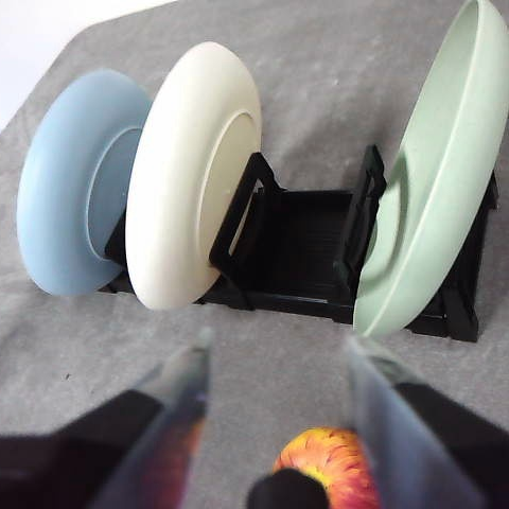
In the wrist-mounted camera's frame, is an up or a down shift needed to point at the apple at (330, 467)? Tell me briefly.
Down, as the camera sees it.
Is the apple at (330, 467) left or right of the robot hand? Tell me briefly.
Going by the photo, right.
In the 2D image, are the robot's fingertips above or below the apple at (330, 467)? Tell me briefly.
The robot's fingertips appear above the apple at (330, 467) in the 2D image.
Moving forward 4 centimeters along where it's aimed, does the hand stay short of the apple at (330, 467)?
yes
